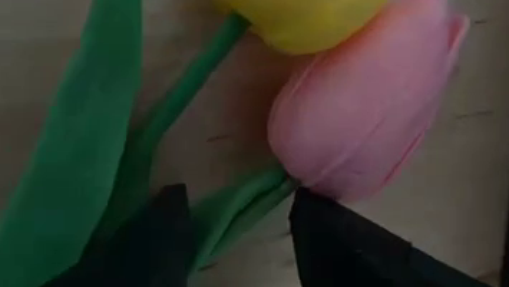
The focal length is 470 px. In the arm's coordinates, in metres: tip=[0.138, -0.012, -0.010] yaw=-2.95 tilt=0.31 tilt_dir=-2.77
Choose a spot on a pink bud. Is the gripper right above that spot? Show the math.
Pink bud: at (359, 101)
Where the gripper would land: (244, 204)
Gap right in the image ≈ 0.017 m
Gap up in the image ≈ 0.027 m
Image right, in the arm's axes = (cos(yaw), sin(yaw)) = (cos(-2.95), sin(-2.95)) = (-0.982, -0.190)
Image up, in the arm's axes = (-sin(yaw), cos(yaw)) = (0.190, -0.982)
Move = gap right · image right + gap up · image up = 0.017 · (-0.982, -0.190) + 0.027 · (0.190, -0.982) = (-0.012, -0.030) m
Goal = tip + move = (0.138, -0.012) + (-0.012, -0.030) = (0.126, -0.042) m
Distance to move = √((-0.012)² + (-0.030)²) = 0.032 m
Lined up (within 0.02 m)? 0.032 ≥ 0.02, so no
